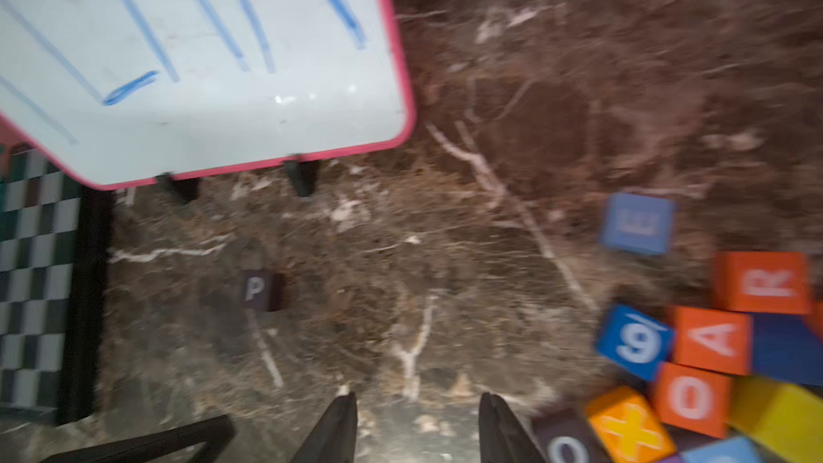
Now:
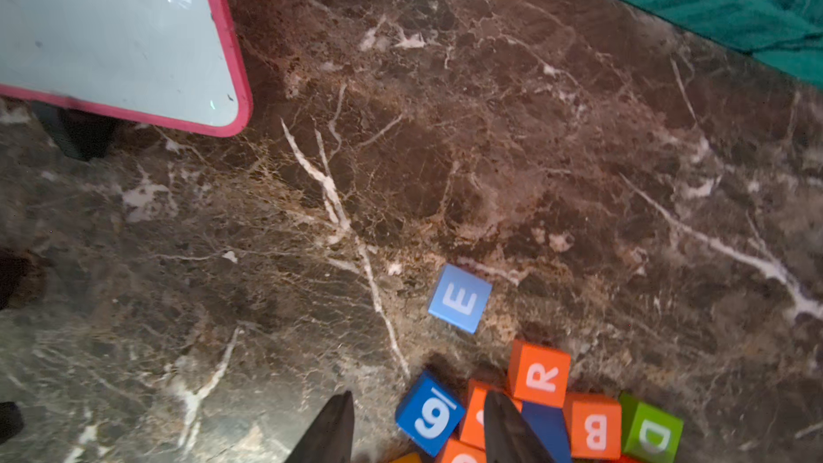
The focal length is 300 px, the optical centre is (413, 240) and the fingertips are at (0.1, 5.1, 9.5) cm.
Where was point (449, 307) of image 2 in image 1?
[629, 233]
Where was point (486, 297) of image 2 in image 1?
[670, 214]
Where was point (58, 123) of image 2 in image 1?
[297, 172]
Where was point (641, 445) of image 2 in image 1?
out of view
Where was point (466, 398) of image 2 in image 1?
[673, 317]
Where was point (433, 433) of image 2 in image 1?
[643, 357]
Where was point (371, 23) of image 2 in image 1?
[482, 18]
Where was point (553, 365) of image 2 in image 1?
[779, 267]
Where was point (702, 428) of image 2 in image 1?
out of view
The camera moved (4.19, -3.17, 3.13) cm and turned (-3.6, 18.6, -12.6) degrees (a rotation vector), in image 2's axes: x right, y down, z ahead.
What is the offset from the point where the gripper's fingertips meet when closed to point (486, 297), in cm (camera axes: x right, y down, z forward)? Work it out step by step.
Match in image 1: (670, 214)
Lens distortion: small, but non-square pixels can throw off triangulation
Depth ≈ 17.7 cm
Right of the camera ≈ 4.3 cm
Down from the camera ≈ 3.1 cm
From the fingertips = (right, down, depth) - fingertips = (4.3, 3.1, 17.7) - (0.1, 5.1, 9.5) = (4.2, -2.0, 8.2) cm
Would closing now pinch that exact spot? no
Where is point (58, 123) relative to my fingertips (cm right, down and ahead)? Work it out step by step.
Match in image 1: (297, 172)
Lens distortion: small
Corrected for the turn = (297, 172) rotated by (3.6, -18.6, 12.6) degrees = (186, 94)
Parallax in x = 186 - 58 = 128 px
Pixels from centre = 186 - 413 = -227 px
Depth = (focal length * move right - pixels from centre * move ahead) / parallax = (300 * 4.19 - (-227) * 3.13) / 128 = (1257 - (-710.51)) / 128 = 1967.51 / 128 = 15.4 cm
Right of the camera ≈ -18.3 cm
Down from the camera ≈ -5.6 cm
From the fingertips = (right, down, depth) - fingertips = (-18.3, -5.6, 15.4) - (0.1, 5.1, 9.5) = (-18.4, -10.7, 5.9) cm
Would closing now pinch that exact spot? no
